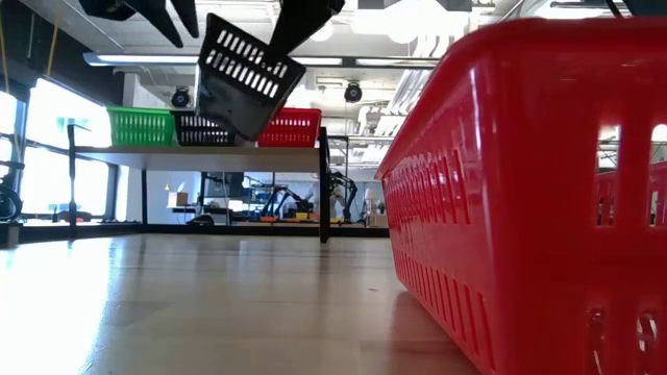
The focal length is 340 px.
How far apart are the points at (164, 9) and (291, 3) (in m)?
0.194
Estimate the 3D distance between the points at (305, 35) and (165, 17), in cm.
19.8
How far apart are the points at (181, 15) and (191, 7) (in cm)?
1.9
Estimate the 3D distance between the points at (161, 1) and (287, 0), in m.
0.200
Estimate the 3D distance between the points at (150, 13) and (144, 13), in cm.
0.8
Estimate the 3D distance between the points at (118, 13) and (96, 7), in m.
0.050
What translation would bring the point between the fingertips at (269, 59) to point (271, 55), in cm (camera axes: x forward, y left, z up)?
-0.6, -0.3, 0.2
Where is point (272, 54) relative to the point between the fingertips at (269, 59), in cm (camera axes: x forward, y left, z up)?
-0.6, -0.5, 0.3
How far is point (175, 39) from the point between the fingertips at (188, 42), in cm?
1.5
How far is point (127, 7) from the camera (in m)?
0.449
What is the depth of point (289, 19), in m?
0.345
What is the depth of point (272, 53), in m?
0.358
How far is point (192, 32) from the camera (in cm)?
40.8
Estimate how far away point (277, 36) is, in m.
0.350
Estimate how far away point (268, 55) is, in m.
0.359
